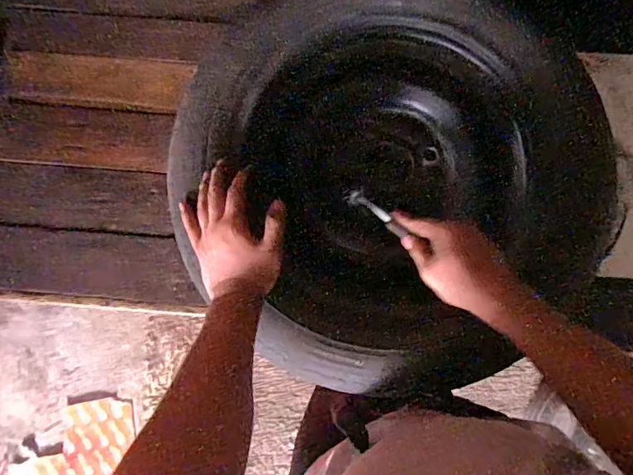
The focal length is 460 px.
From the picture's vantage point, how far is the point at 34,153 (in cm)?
76.1

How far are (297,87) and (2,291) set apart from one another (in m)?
0.520

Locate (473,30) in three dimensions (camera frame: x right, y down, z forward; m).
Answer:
(0.198, -0.261, 0.543)

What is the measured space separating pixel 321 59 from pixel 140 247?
39.2 cm

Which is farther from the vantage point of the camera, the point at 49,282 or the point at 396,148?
the point at 49,282

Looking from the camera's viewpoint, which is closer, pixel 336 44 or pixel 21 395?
pixel 336 44

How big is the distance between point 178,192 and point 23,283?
1.078 ft

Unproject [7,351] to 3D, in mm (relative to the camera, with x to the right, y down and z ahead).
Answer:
(-869, 316, 1455)

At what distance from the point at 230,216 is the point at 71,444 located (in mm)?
1308

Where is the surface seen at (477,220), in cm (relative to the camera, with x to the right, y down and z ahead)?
(21.4, -2.3, 59.0)

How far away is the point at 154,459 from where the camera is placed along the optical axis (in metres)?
0.333

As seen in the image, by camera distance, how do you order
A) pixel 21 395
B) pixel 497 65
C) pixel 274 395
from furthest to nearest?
pixel 21 395
pixel 274 395
pixel 497 65

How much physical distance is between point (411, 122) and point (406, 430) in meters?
0.364

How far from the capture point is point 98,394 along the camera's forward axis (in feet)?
4.820

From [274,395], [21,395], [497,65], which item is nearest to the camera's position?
[497,65]

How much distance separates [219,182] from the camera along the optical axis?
511 mm

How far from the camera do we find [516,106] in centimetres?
55.7

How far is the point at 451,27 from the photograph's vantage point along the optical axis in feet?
1.802

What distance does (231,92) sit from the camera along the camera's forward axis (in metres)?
0.554

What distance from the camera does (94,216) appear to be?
0.744 m

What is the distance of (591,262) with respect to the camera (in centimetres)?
61.5

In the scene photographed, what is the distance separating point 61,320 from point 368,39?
1.272 meters

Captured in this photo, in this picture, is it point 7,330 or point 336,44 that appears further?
point 7,330
